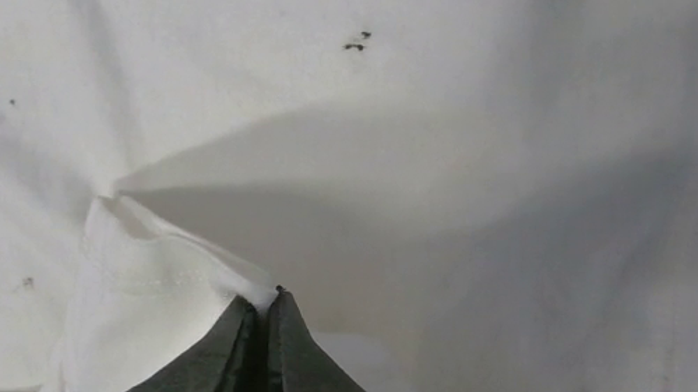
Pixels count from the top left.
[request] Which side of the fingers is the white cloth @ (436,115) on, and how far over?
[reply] right by 2.1 in
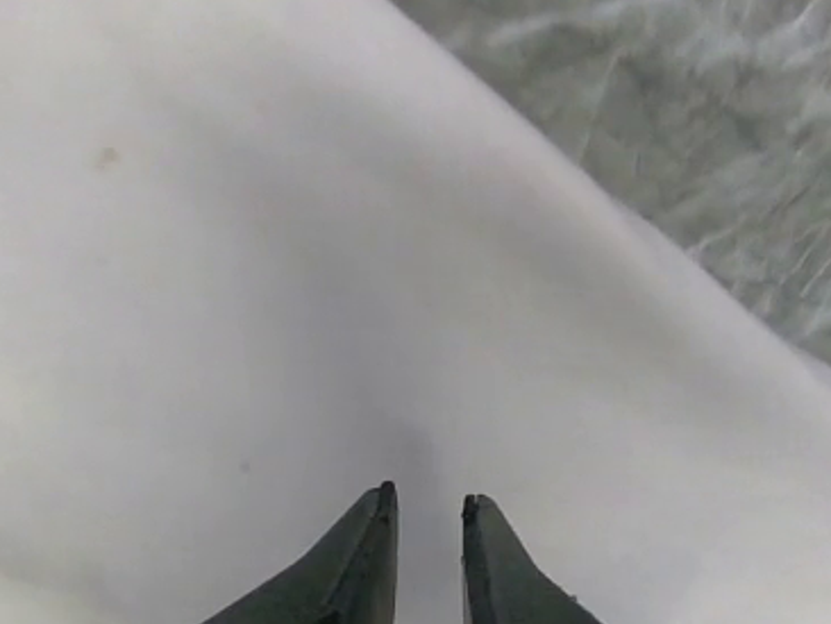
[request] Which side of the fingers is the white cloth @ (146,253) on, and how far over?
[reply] left by 2.1 in
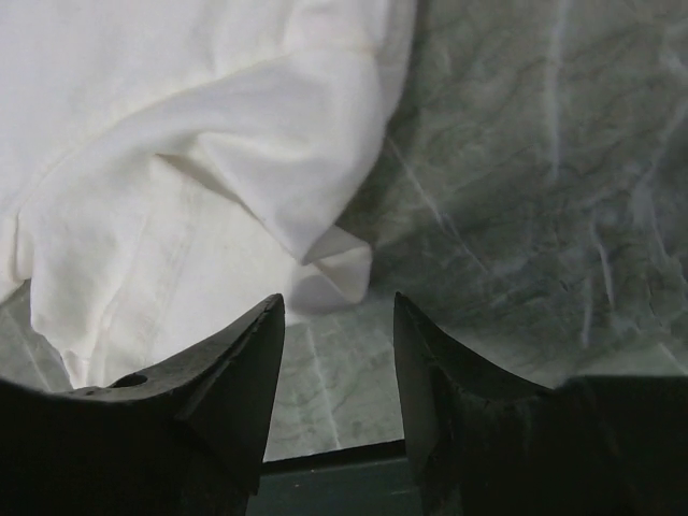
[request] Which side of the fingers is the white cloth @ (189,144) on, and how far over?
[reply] left by 2.1 in
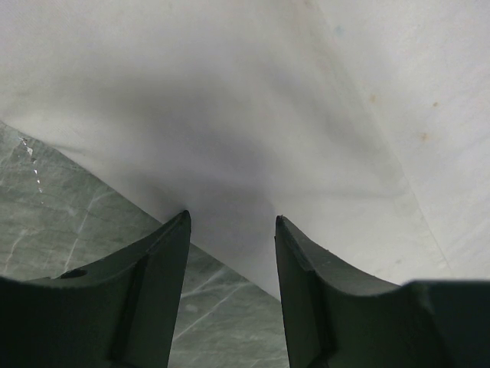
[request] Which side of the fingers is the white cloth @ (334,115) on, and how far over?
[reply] right by 2.1 in
